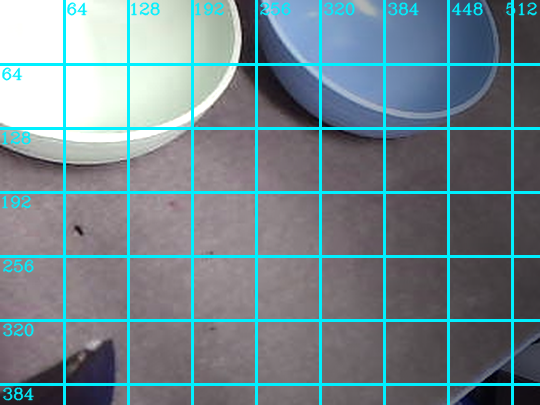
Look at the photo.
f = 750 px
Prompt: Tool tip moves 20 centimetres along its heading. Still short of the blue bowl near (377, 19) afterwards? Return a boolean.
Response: True

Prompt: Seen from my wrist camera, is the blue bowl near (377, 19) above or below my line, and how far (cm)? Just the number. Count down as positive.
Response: -2.0

